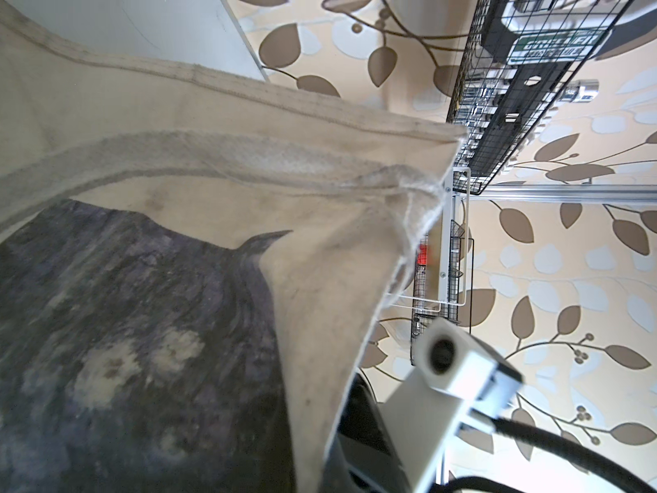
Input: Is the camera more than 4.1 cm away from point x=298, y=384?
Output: yep
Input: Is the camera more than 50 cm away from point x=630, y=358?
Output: yep
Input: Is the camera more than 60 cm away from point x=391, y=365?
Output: yep
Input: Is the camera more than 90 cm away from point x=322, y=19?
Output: nope
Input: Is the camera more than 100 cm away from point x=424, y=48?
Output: nope
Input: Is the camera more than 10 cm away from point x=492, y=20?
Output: yep
